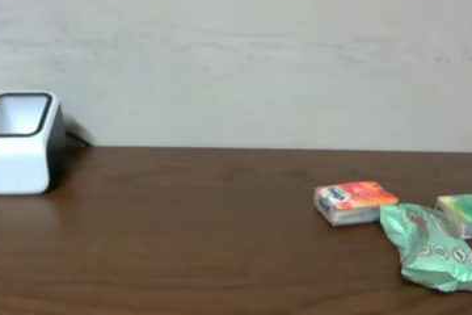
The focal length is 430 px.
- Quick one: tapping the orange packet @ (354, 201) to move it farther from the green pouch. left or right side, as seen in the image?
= right
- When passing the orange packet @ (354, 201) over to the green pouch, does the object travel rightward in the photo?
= yes
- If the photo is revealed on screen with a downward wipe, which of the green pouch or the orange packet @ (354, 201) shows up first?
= the orange packet
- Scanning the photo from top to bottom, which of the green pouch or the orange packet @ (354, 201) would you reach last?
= the green pouch
